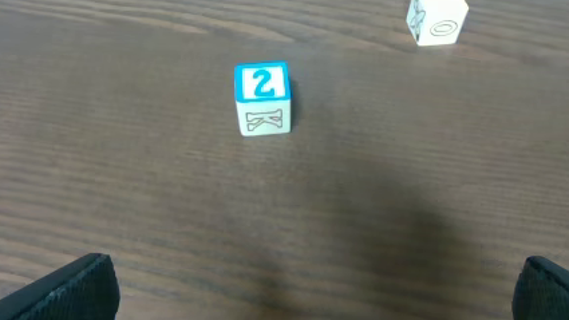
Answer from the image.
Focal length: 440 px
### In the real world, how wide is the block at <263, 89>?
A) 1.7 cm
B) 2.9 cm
B

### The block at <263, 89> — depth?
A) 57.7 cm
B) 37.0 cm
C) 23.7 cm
C

